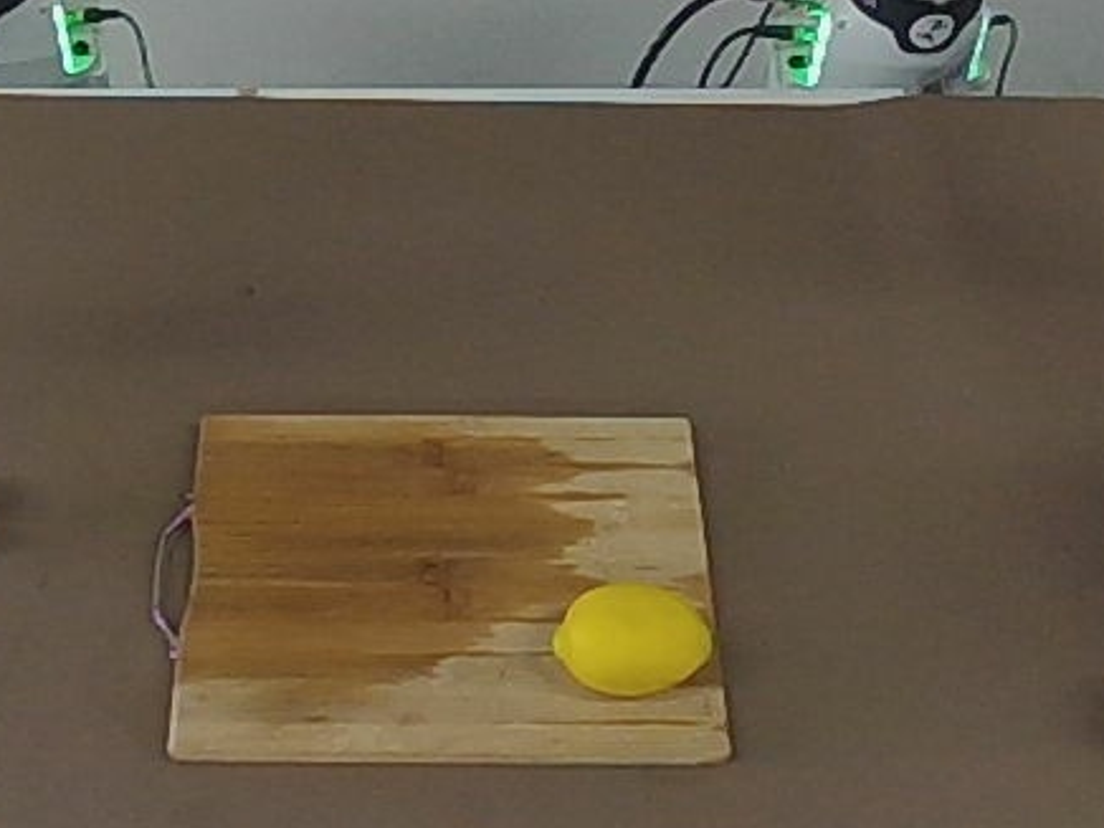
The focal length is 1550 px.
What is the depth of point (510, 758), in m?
0.911
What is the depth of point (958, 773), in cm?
91.8
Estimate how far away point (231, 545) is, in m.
0.982
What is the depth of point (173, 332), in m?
1.104
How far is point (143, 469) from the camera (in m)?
1.035
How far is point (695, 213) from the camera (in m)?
1.181
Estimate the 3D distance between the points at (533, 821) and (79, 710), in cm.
27.8
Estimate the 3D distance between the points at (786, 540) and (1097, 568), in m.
0.197
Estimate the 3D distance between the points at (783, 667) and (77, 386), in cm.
50.7
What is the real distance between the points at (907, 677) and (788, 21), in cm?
71.3
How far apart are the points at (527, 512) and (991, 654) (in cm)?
29.9
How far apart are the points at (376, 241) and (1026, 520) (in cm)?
49.3
